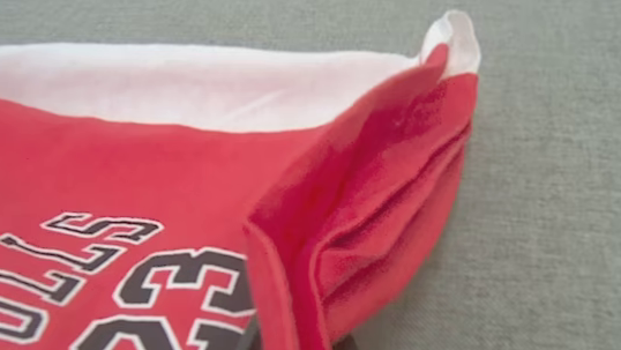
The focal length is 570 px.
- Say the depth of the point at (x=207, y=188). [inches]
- 6.0 in
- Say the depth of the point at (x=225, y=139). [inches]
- 6.6 in
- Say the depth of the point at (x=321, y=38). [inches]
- 8.7 in
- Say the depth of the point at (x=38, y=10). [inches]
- 11.1 in
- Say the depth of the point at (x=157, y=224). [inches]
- 5.6 in
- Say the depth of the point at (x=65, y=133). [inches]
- 6.8 in
